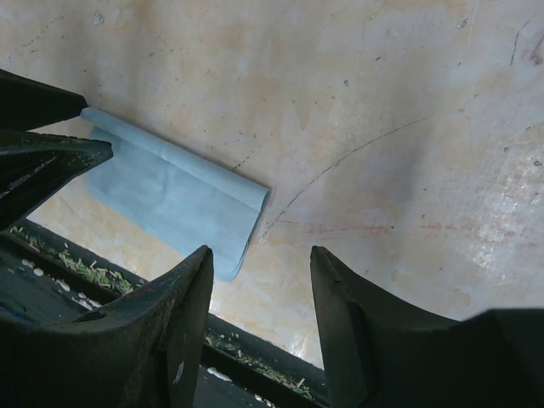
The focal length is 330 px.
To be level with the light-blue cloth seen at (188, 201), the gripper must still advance 5 cm.
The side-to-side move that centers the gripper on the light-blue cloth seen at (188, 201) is 5 cm left.
